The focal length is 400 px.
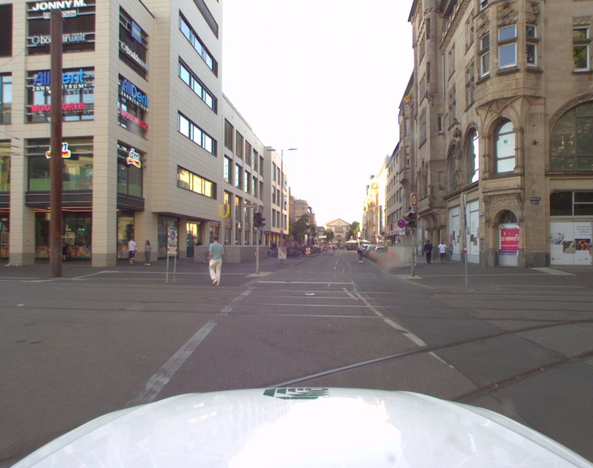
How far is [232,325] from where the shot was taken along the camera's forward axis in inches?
307

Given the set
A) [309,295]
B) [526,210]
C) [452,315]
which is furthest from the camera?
[526,210]

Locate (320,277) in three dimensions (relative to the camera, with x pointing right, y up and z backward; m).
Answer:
(1.17, -2.15, -19.95)

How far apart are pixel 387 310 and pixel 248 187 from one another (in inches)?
2130

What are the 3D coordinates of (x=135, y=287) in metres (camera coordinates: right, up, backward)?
(-6.03, -1.96, -14.65)

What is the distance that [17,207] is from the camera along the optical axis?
81.9 feet

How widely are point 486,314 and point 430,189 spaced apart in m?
25.7

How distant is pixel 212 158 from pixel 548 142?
2819cm

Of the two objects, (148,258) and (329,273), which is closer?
(329,273)

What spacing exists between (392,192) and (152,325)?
6677cm

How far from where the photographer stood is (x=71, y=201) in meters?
24.7

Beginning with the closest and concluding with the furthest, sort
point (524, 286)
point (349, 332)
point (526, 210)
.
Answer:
point (349, 332)
point (524, 286)
point (526, 210)

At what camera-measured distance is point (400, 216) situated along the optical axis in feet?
199

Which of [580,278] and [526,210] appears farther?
[526,210]

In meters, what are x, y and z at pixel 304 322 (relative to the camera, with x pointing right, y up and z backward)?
(0.14, -1.78, -8.07)

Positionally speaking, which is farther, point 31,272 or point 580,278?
point 31,272

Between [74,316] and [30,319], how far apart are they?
0.82 m

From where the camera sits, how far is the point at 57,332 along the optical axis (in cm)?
698

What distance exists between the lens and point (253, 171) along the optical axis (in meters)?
63.7

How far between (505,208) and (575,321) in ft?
49.9

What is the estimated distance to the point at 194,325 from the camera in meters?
7.60

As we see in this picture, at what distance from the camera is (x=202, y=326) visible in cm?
754

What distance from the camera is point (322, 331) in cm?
728
